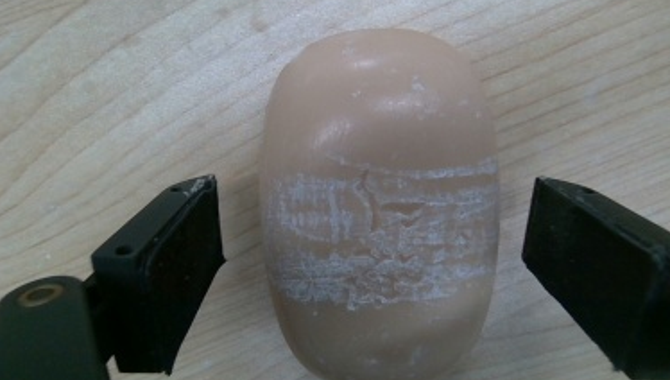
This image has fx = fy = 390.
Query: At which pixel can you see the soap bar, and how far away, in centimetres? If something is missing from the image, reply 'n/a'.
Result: (380, 210), 7.4 centimeters
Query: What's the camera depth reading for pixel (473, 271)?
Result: 8.6 centimeters
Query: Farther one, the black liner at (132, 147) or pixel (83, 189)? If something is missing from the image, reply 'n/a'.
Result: n/a
